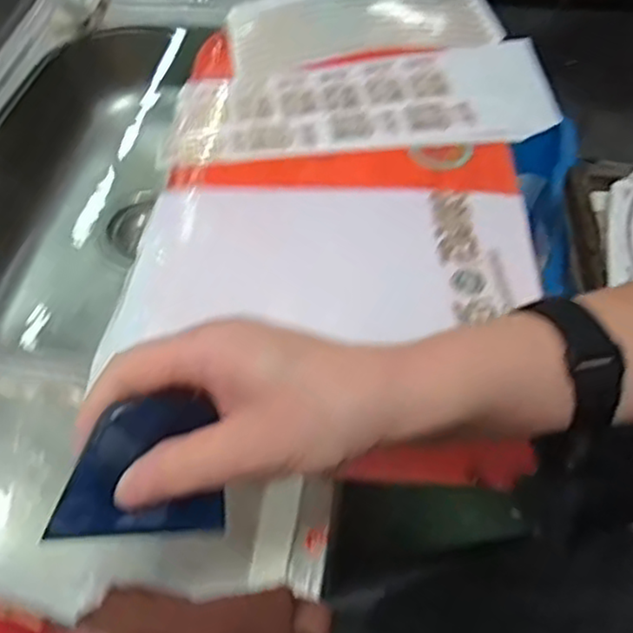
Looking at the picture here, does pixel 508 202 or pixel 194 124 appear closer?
pixel 508 202

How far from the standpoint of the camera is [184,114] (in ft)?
1.959

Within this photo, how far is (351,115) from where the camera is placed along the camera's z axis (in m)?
0.588

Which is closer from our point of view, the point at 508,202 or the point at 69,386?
the point at 69,386

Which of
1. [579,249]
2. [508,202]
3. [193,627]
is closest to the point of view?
[193,627]

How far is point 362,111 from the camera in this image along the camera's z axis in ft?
1.939

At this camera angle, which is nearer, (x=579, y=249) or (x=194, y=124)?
(x=194, y=124)

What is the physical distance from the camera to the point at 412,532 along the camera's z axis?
54.0 centimetres

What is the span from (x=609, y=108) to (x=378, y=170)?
125.1 cm

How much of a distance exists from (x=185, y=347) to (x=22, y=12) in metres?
0.543

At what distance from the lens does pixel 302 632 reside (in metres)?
0.344

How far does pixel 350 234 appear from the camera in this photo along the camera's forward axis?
564 millimetres

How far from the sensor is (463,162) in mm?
561

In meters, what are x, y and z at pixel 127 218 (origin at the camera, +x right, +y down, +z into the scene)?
(-0.188, -0.098, 0.670)

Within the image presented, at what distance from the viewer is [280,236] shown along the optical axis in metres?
0.562

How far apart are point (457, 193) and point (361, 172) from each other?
0.244ft

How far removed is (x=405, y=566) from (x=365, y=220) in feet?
0.840

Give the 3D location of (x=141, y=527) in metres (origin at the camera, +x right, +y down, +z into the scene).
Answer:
(-0.075, 0.089, 0.301)

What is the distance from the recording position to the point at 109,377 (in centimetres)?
28.1

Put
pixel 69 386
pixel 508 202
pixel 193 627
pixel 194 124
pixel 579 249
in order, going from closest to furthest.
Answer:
pixel 193 627 → pixel 69 386 → pixel 508 202 → pixel 194 124 → pixel 579 249

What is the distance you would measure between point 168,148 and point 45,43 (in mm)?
238

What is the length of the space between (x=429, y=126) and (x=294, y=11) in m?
0.259

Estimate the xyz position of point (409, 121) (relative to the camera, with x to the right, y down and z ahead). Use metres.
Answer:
(0.078, -0.165, 0.585)
